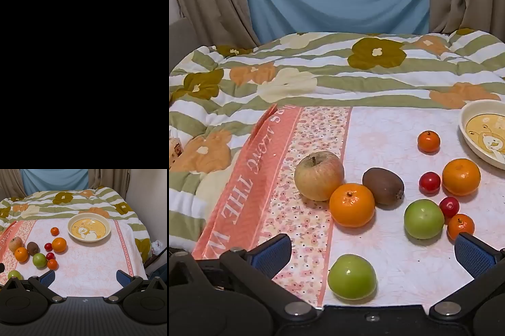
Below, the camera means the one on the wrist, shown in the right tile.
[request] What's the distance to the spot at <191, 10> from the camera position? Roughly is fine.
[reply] The spot at <191, 10> is at a depth of 1205 mm.
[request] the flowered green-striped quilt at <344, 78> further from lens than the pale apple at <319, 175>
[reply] yes
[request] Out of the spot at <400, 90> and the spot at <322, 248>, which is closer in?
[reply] The spot at <400, 90> and the spot at <322, 248> differ in depth, and the closer of them is the spot at <322, 248>.
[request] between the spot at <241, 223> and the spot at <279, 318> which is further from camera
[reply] Comparing the spot at <241, 223> with the spot at <279, 318>, the object at greater depth is the spot at <241, 223>.
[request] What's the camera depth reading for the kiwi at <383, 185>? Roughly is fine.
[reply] Relative to the camera, the kiwi at <383, 185> sits at a depth of 339 mm.
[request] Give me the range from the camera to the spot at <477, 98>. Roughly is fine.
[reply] The distance from the camera to the spot at <477, 98> is 787 mm.
